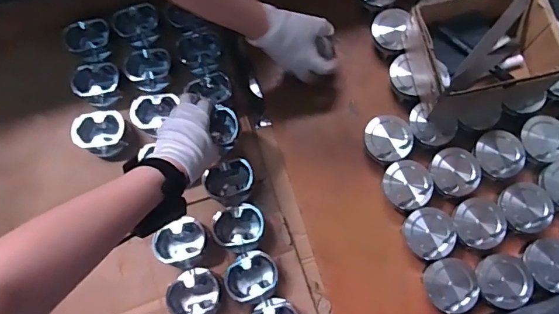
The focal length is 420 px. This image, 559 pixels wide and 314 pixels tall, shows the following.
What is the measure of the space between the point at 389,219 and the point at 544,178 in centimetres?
24.4

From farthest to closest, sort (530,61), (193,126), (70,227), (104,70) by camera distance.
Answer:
(104,70) > (530,61) > (193,126) > (70,227)

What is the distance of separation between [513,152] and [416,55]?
211 millimetres

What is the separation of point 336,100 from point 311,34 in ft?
0.47

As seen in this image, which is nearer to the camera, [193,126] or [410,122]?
[193,126]

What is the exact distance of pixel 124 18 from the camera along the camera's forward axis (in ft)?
2.45

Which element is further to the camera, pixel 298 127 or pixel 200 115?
pixel 298 127

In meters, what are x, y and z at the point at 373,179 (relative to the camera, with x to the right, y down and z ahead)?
(0.155, 0.037, 0.675)

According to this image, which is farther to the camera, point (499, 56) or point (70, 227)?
point (499, 56)

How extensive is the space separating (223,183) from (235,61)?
224 mm

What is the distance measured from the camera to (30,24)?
748 millimetres

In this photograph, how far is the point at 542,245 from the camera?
587mm

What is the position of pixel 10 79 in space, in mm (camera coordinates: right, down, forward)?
(-463, -134, 769)

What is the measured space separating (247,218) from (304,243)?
0.319 feet

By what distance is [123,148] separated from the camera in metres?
0.71

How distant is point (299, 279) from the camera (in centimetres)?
64.1

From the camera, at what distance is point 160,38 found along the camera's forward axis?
76.3 centimetres

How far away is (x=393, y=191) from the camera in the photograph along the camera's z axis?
2.046 ft

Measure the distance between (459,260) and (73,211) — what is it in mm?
511

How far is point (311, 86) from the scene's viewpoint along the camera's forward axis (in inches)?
28.82

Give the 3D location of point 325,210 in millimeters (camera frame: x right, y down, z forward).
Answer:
(77, 89, 688)

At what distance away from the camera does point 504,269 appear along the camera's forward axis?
57.5 centimetres

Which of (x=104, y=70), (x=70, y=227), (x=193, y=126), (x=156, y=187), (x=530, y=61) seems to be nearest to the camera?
(x=70, y=227)
